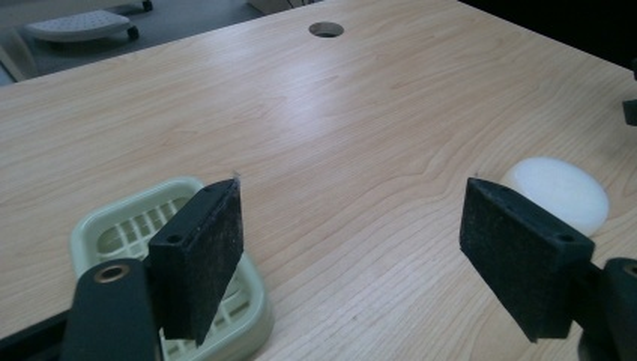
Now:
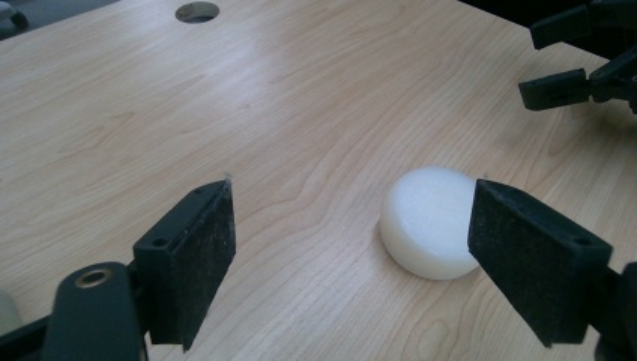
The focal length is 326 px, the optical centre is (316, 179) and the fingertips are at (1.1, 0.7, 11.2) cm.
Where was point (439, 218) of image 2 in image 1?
[557, 193]
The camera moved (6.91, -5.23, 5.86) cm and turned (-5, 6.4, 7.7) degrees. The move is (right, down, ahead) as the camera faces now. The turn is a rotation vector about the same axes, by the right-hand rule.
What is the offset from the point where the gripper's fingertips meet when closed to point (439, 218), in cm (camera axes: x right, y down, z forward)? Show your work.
In image 1: (557, 193)
Lens distortion: small
Without the rotation = (557, 193) rotated by (5, -6.4, -7.7) degrees = (504, 137)
Disparity in y = 137 - 218 = -81 px
Pixels from centre = 137 - 179 = -42 px
Depth = (focal length * move down - pixels from centre * move ahead) / disparity = (326 * (-5.23) - (-42) * 5.86) / (-81) = (-1704.98 - (-246.12)) / (-81) = -1458.86 / (-81) = 18.0 cm
Right of the camera = (x - centre x) * depth / focal length = (439 - 316) * 18.0 / 326 = 6.8 cm
Down from the camera = (y - centre y) * depth / focal length = (218 - 179) * 18.0 / 326 = 2.2 cm
From the fingertips = (right, down, depth) - fingertips = (6.8, 2.2, 18.0) - (1.1, 0.7, 11.2) = (5.7, 1.5, 6.8) cm
Would closing now pinch that exact spot? no
